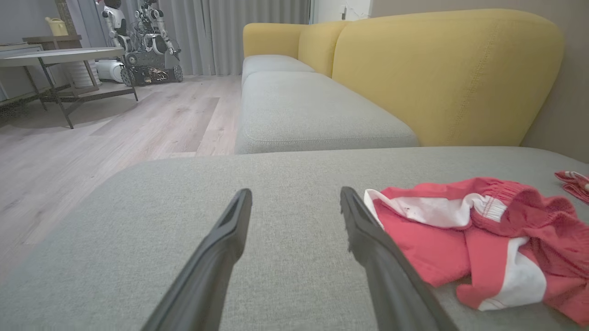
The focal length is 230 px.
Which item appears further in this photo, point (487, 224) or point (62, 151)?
point (62, 151)

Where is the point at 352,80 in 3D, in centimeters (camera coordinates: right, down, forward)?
(31.8, -52.3, 122.9)

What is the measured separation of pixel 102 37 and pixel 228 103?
2.441 m

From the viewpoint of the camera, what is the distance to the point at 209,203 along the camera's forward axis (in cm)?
31.1

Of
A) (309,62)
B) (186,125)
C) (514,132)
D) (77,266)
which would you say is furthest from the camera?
(309,62)

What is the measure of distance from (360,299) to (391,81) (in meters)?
0.888

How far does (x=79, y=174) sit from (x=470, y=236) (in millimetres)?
1429

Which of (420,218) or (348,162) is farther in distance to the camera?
(348,162)

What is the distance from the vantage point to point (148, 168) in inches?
15.96

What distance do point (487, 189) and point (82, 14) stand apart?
4414 millimetres

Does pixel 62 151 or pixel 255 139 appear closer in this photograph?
pixel 255 139

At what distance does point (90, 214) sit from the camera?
0.994 ft

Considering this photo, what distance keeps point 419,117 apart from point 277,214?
2.181ft

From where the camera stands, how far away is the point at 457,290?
200 millimetres

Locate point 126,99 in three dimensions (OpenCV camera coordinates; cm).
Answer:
(-162.3, -73.6, 211.4)

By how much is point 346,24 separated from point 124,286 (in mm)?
1730

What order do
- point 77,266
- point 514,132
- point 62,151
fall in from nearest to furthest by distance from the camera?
1. point 77,266
2. point 514,132
3. point 62,151

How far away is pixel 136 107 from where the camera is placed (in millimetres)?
1903

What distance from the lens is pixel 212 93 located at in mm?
2394

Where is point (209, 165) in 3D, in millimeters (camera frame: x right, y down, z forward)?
(-157, -18, 414)

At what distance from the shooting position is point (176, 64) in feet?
9.484

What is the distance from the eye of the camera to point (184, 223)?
0.278 metres

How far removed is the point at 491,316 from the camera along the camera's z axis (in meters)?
0.194
